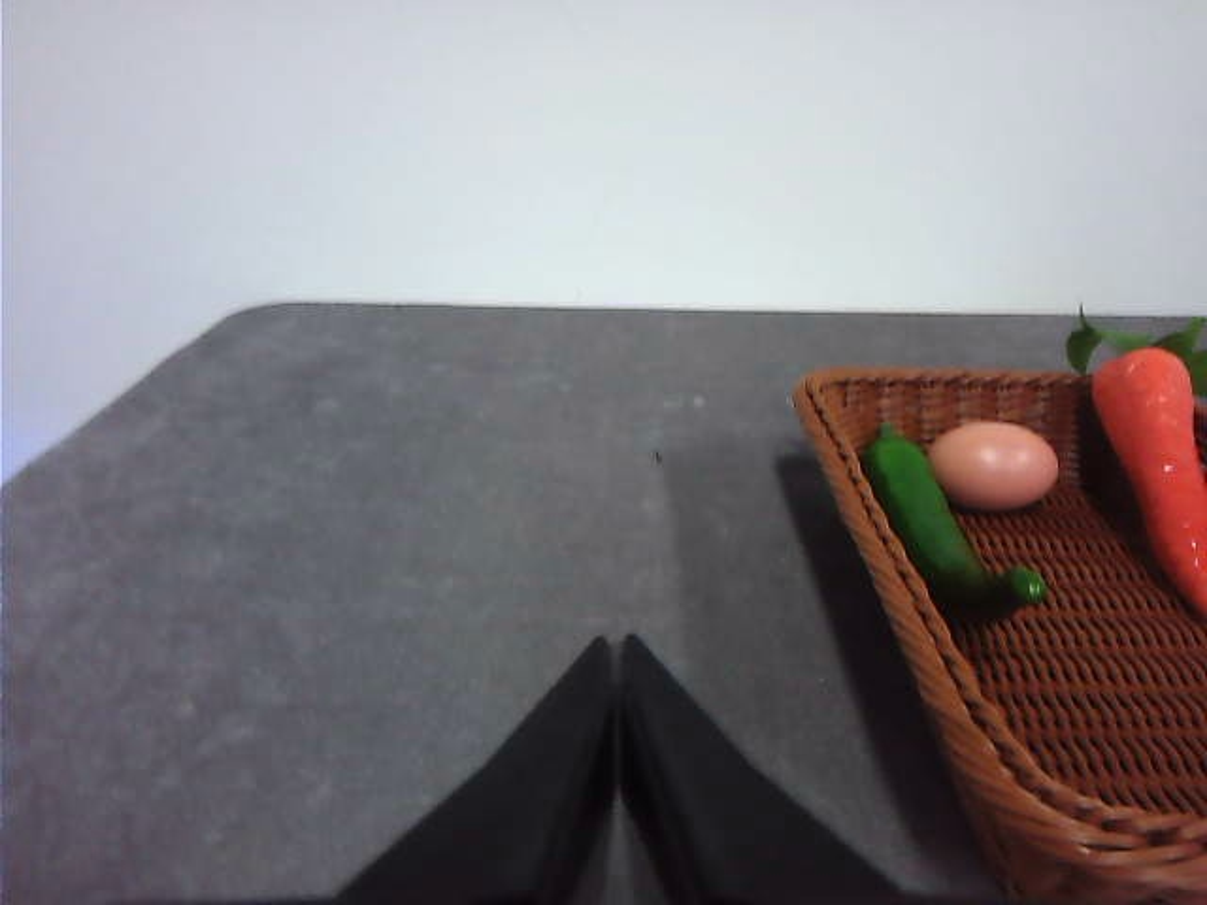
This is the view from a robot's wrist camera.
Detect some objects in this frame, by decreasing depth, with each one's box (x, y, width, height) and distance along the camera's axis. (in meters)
1. pink egg: [928, 422, 130, 89]; 0.400 m
2. red carrot: [1092, 347, 115, 270]; 0.396 m
3. green cucumber: [862, 424, 185, 194]; 0.390 m
4. brown wicker basket: [794, 370, 413, 535]; 0.295 m

